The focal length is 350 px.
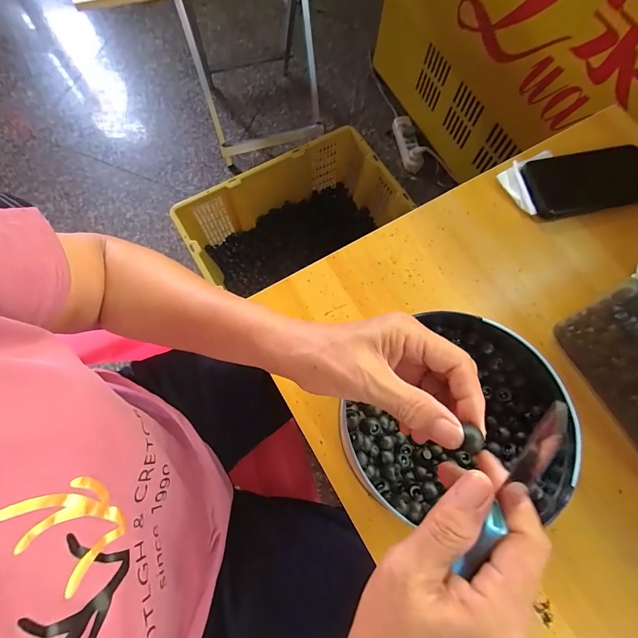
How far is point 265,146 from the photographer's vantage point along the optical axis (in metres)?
1.03

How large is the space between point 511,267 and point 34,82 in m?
1.52

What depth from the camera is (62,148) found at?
3.497 ft

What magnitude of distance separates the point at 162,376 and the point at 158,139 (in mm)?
931

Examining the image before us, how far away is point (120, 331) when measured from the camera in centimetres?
31.9

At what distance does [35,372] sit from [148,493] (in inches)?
4.65

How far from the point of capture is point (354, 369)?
210mm

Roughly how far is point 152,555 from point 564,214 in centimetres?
53.6

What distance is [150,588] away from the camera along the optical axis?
22.6 centimetres

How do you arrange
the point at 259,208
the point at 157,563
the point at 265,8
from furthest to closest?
the point at 265,8, the point at 259,208, the point at 157,563

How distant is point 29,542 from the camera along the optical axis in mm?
165

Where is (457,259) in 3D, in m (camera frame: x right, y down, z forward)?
(0.164, -0.070, 0.410)

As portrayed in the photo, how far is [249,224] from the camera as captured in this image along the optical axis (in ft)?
2.97

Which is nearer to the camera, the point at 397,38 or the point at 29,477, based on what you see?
the point at 29,477

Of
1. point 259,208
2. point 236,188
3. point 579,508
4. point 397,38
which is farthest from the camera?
point 397,38

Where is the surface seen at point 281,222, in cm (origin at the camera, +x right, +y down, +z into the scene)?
(-9.8, -25.3, 90.7)

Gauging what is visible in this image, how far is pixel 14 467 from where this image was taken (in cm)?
16.3

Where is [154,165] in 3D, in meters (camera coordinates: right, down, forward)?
(-0.502, -0.471, 1.061)

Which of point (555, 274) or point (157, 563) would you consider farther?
point (555, 274)

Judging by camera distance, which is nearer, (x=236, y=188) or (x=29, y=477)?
(x=29, y=477)

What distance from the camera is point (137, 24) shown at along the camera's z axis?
1233mm

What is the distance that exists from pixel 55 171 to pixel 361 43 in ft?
3.61

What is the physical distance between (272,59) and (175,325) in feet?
3.88
